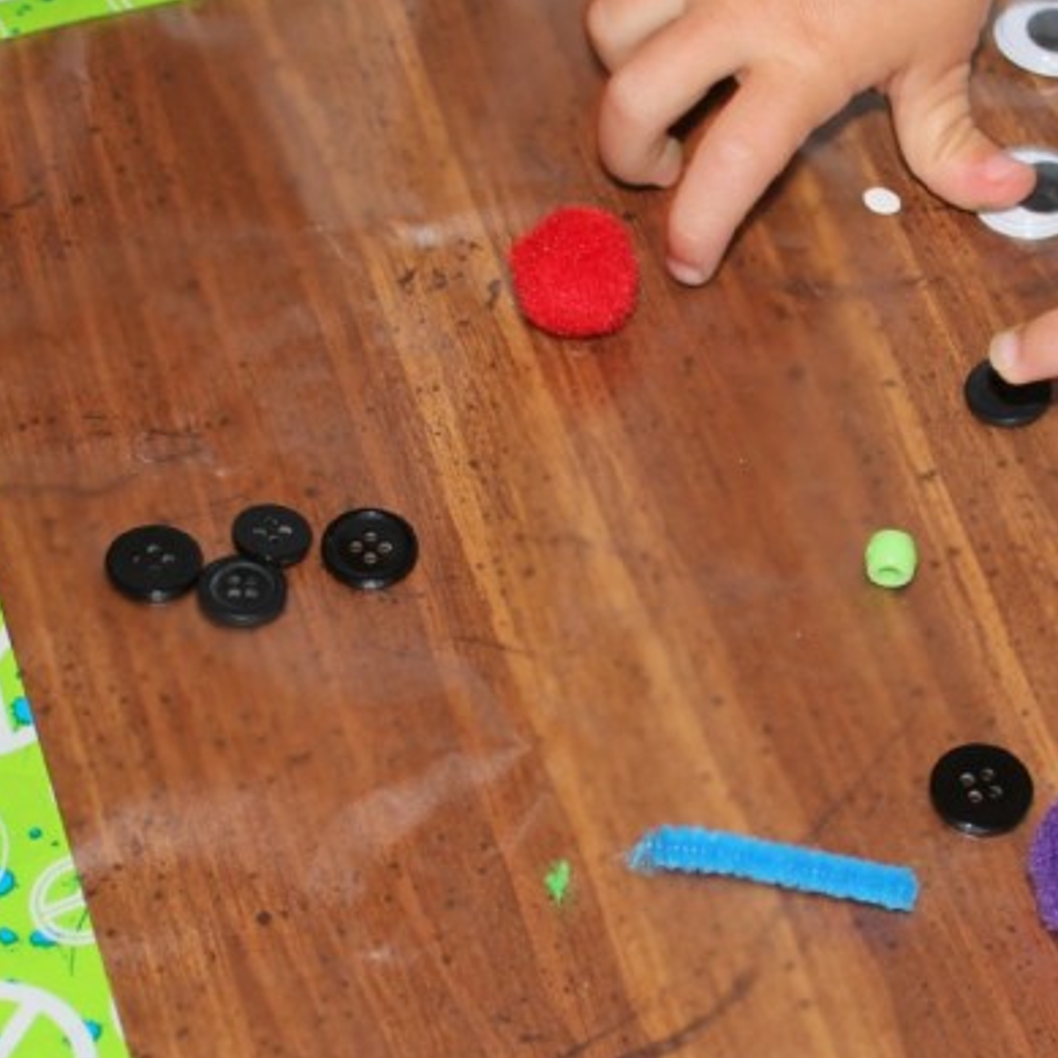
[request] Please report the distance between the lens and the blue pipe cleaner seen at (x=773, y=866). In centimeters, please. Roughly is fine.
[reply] That's 66 cm.
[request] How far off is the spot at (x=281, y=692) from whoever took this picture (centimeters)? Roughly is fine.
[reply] It's about 68 cm away.
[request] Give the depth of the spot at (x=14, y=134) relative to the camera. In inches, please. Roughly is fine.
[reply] I'd estimate 29 in.
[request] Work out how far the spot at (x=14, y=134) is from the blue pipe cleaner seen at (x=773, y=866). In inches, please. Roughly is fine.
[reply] Estimated: 8 in.
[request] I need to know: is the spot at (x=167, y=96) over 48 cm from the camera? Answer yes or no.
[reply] Yes
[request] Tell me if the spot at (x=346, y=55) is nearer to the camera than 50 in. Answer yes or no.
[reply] Yes
